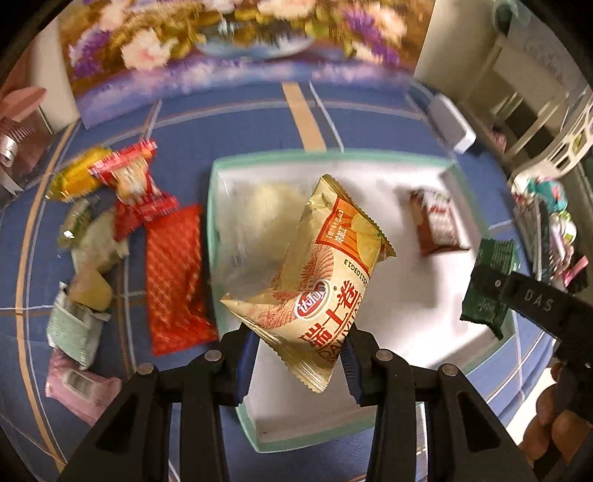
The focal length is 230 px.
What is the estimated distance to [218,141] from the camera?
0.24 meters

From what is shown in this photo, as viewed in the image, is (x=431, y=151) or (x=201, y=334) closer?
(x=201, y=334)

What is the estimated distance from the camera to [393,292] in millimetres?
211

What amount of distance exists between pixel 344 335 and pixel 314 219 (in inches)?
2.15

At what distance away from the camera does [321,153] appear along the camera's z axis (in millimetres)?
218

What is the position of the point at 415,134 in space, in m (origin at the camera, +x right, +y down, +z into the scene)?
(0.208, -0.208, 0.315)

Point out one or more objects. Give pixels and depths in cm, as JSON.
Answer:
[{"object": "blue plaid tablecloth", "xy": [230, 130], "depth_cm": 24.5}, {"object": "long red packet", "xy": [174, 278], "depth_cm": 17.2}, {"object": "gold potato-roll packet", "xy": [334, 274], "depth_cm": 9.2}]

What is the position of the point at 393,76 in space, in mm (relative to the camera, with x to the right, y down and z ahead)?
(168, -305, 273)

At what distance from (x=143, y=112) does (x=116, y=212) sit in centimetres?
20.4

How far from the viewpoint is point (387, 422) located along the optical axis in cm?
4.5

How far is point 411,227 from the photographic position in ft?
0.76

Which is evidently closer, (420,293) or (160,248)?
(160,248)

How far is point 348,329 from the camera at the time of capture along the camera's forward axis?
9.3 cm

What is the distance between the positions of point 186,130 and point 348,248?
10.35 inches

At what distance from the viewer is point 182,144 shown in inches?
8.93

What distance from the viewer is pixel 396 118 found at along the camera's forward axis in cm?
32.1

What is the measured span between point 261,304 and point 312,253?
0.03m

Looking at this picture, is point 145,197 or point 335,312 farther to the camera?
point 145,197
